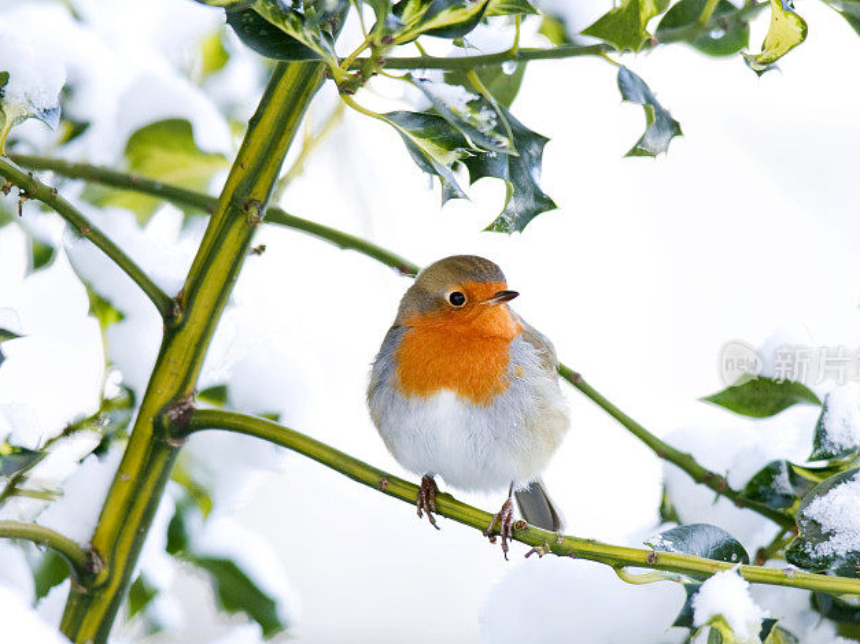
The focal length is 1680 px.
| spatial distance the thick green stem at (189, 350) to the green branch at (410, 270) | 8.4 cm |
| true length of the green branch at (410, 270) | 30.2 cm |
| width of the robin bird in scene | 8.2 cm |
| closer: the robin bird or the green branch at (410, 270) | The green branch |
